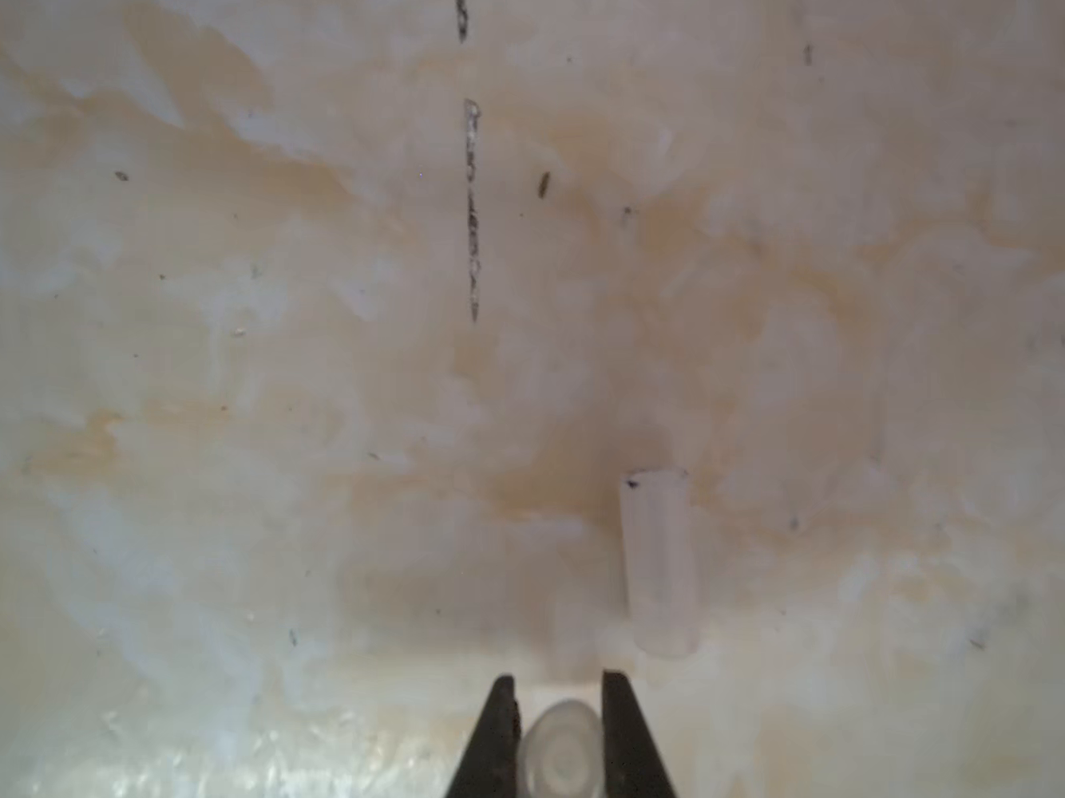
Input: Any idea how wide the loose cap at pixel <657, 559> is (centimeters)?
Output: 1.7 centimeters
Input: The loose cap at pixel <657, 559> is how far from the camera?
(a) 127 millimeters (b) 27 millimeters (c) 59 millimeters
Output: (a) 127 millimeters
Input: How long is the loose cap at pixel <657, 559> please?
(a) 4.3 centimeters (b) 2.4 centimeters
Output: (a) 4.3 centimeters
